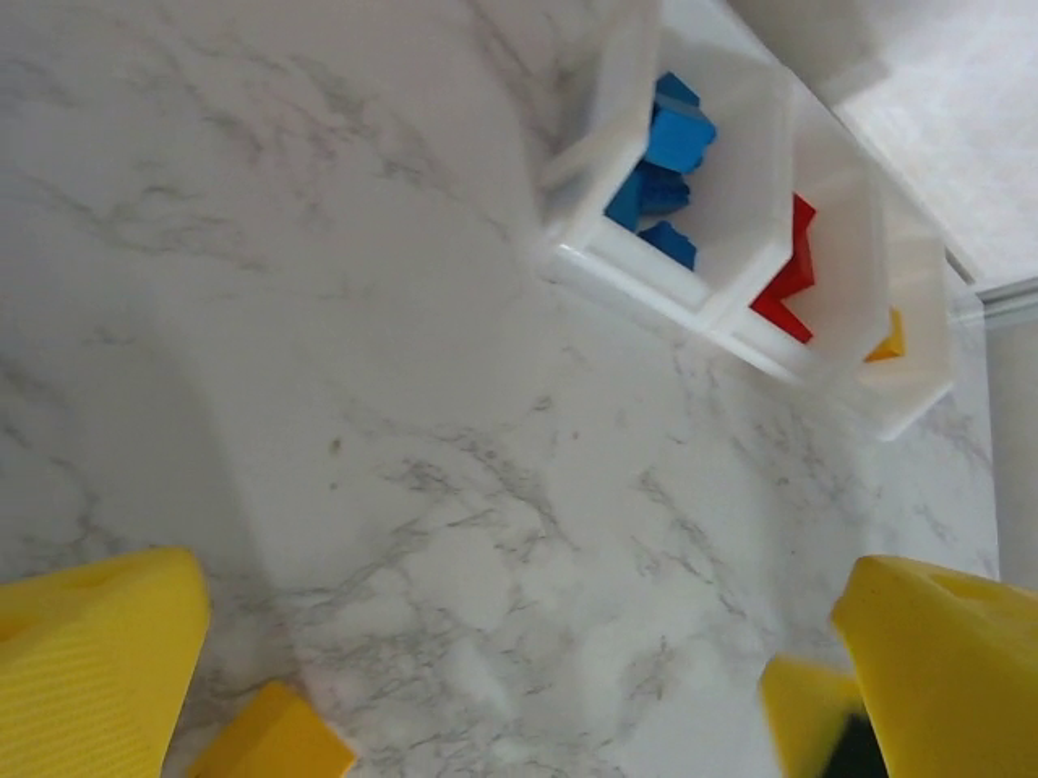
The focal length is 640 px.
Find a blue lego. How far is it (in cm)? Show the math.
Location: (660, 235)
Edges: (651, 227), (695, 257)
Span in the image = √((695 − 651)² + (257 − 227)²) = 53 px
Real span ≈ 3.2 cm
Depth = focal length × real span ÷ span in the image = 640 × 3.2 ÷ 53 = 38.6 cm
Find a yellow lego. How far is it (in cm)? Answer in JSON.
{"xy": [276, 738], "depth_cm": 20.4}
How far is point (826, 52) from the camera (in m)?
0.59
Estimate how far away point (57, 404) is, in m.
0.21
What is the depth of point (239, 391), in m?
0.25
